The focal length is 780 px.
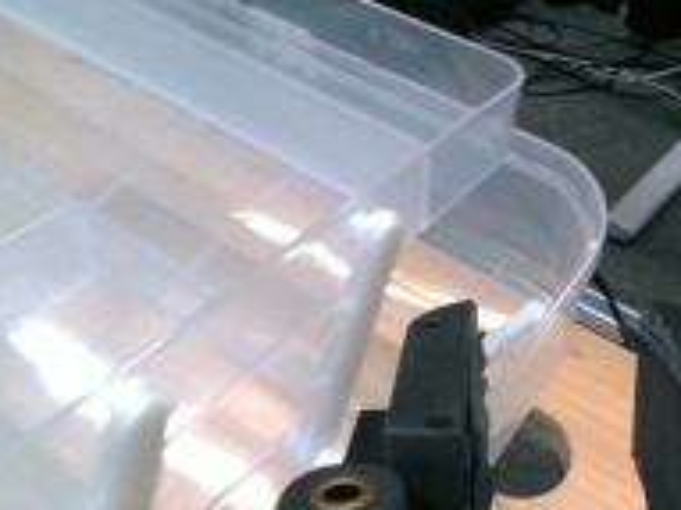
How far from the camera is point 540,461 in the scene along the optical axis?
13.00 inches

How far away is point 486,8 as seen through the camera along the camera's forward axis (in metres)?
1.877

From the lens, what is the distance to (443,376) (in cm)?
8.3

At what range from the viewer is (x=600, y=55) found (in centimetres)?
184.9

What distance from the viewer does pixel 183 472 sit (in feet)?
1.060

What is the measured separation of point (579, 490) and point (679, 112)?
1572 mm

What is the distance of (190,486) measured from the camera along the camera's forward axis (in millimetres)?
317

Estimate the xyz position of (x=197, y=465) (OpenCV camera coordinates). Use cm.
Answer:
(-5.6, 8.5, 32.5)

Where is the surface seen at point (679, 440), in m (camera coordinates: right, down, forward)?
(0.037, 0.020, 0.079)

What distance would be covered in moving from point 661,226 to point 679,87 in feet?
1.673

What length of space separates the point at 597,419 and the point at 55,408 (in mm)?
235

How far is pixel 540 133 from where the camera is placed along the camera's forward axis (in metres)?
1.635

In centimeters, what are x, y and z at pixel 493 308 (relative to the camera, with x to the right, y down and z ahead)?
(7.9, 2.7, 38.9)

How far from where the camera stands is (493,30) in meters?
1.924

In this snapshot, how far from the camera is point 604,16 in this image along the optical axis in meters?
1.977

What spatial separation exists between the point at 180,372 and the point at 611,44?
179.5cm
